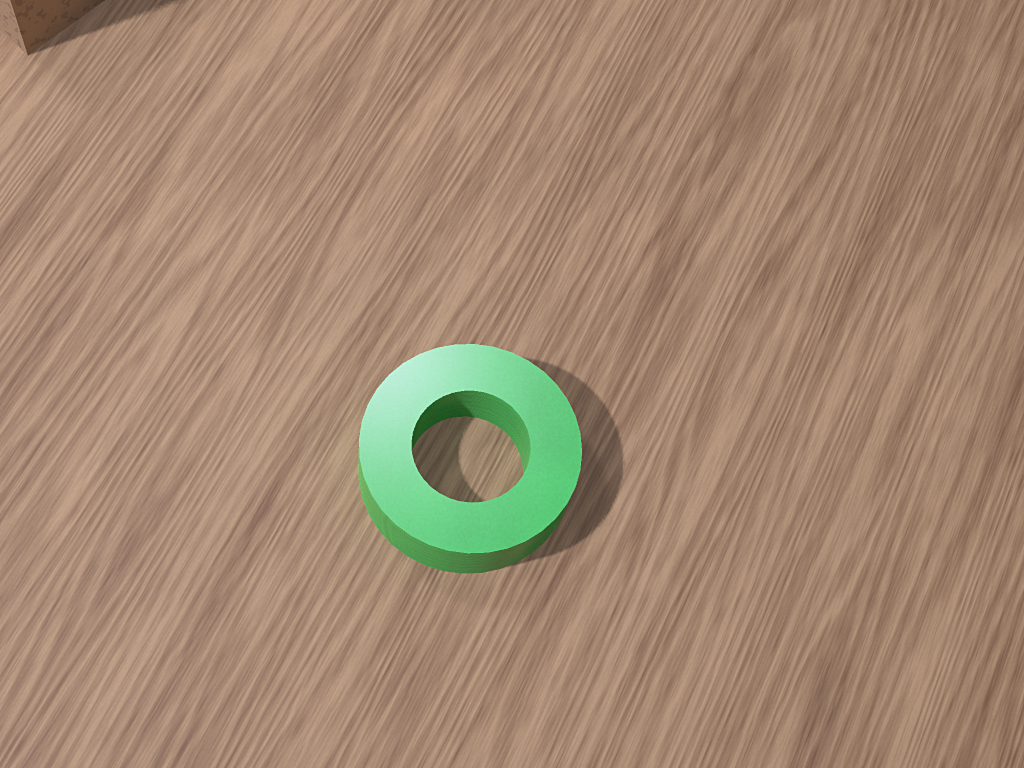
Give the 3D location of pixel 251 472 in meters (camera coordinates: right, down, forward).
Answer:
(-0.071, 0.024, 0.420)

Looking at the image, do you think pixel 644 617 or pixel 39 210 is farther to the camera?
pixel 39 210

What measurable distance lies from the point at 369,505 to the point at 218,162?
0.119m

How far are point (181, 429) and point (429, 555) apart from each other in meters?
0.079

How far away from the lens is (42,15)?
1.497 ft

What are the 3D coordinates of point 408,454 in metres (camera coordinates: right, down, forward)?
(-0.027, 0.019, 0.406)

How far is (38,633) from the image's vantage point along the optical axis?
397 mm

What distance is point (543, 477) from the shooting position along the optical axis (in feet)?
1.338

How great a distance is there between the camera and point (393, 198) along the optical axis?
0.458 meters

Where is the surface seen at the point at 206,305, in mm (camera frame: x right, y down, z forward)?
(-87, -22, 438)

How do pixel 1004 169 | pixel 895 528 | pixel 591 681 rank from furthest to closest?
1. pixel 1004 169
2. pixel 895 528
3. pixel 591 681

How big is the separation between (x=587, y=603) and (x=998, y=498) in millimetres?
125

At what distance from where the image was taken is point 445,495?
42.3 centimetres

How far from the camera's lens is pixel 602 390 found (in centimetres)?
44.1

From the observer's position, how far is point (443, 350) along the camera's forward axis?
41.9 cm

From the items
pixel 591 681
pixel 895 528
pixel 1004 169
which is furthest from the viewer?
pixel 1004 169

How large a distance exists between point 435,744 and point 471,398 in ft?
0.305

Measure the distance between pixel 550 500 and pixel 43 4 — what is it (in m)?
0.212

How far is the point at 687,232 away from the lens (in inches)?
18.27

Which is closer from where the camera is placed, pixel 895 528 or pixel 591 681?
pixel 591 681

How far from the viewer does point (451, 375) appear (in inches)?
16.41

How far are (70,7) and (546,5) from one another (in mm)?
147
